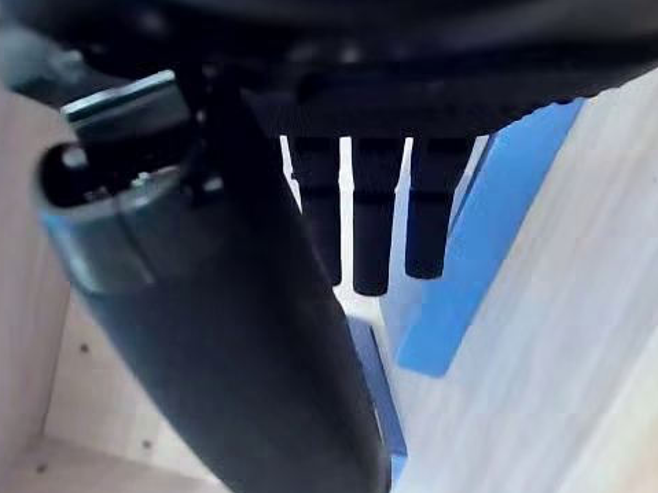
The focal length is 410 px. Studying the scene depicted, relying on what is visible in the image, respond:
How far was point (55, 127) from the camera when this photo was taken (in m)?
0.403

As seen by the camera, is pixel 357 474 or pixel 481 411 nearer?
pixel 357 474

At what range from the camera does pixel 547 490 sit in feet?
0.603

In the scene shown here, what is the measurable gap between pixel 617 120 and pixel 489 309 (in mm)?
125

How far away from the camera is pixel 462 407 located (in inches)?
10.43

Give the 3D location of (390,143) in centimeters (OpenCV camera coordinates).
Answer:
(1.7, -2.8, 11.1)

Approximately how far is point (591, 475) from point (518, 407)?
5.1cm

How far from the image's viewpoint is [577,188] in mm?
212

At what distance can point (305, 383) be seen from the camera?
0.068m

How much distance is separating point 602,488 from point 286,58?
188 mm

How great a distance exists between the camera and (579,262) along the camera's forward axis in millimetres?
198

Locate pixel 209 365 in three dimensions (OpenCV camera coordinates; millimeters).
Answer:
(-18, 18, 63)

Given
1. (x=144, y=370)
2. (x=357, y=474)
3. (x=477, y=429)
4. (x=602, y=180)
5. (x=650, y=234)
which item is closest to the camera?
(x=144, y=370)

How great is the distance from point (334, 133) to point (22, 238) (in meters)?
0.447

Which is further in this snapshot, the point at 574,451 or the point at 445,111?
the point at 574,451

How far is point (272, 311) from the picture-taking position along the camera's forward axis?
2.39 inches

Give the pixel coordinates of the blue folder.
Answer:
(492, 224)

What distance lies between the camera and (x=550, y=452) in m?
0.187
